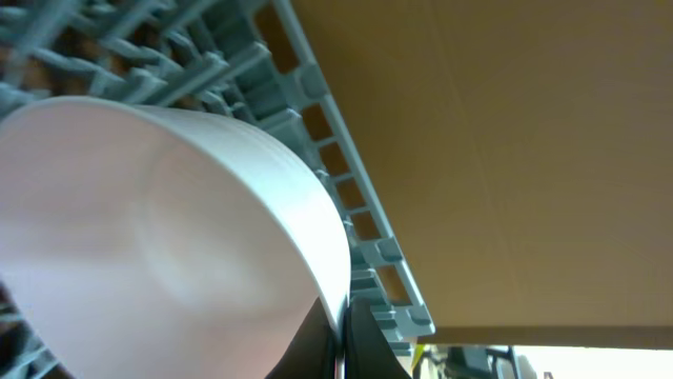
**Range to pixel <513, 99> in centimetres?**
About 37.9cm.

**Range to pixel <515, 222> in centimetres?**
About 44.7cm.

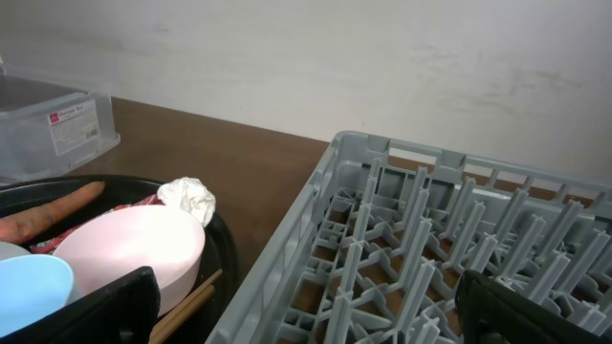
**Range to pixel <304, 68> in centimetres?**
About 60.0cm.

**Range to pixel <298, 38> in centimetres?**
About 57.9cm.

